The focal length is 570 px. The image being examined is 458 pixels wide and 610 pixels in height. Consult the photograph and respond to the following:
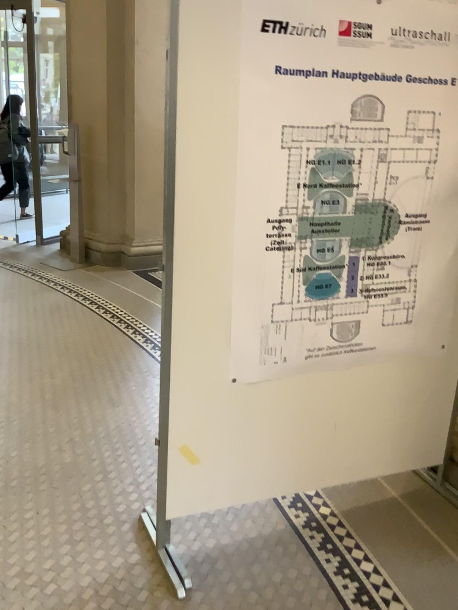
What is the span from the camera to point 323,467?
7.30 ft

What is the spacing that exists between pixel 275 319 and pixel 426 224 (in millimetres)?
648

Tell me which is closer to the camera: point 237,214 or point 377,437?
point 237,214

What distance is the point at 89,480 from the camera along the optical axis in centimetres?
243

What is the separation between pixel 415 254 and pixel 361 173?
1.28 ft

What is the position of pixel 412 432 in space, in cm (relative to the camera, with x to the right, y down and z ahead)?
(75, 52, 233)

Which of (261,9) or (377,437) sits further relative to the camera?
(377,437)

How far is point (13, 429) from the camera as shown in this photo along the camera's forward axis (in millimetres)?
2775

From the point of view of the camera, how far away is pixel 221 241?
70.1 inches

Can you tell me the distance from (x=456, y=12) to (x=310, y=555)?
192cm

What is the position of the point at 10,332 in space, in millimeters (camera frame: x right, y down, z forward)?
(-1485, 188, 3939)

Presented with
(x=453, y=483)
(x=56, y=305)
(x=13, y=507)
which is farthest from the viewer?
(x=56, y=305)

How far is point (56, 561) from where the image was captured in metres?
2.00

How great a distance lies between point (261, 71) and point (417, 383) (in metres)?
1.33

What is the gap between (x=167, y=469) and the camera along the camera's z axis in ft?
6.46

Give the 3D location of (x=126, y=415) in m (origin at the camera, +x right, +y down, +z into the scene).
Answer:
(-0.52, 0.57, 2.96)

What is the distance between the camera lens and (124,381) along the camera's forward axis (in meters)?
3.35

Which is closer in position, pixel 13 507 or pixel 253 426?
pixel 253 426

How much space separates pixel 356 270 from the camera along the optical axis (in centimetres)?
198

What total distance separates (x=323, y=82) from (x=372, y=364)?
40.3 inches

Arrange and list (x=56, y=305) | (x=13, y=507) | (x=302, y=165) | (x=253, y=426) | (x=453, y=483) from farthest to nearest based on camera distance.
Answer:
(x=56, y=305) > (x=453, y=483) > (x=13, y=507) > (x=253, y=426) > (x=302, y=165)

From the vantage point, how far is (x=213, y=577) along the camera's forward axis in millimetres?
1965

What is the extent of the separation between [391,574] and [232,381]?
0.88 m
